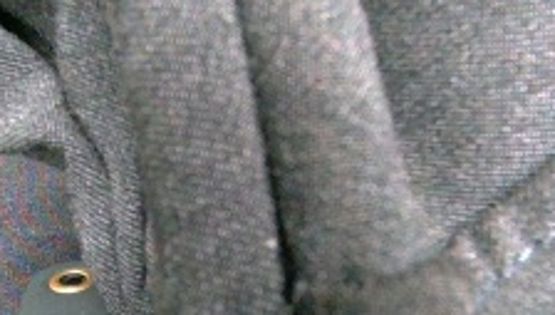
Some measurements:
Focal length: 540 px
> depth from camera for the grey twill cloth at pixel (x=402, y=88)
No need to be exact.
6 cm
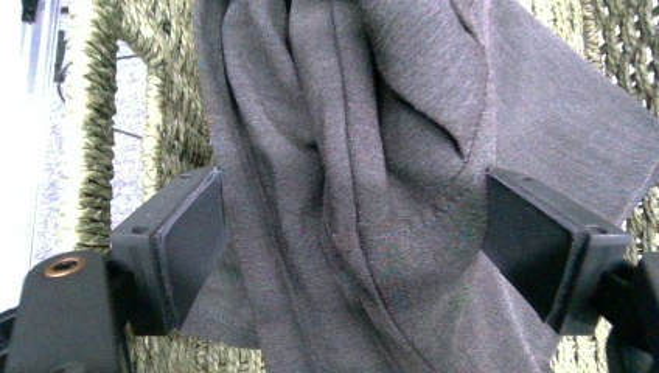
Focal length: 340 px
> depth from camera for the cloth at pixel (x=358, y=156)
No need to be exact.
9 cm
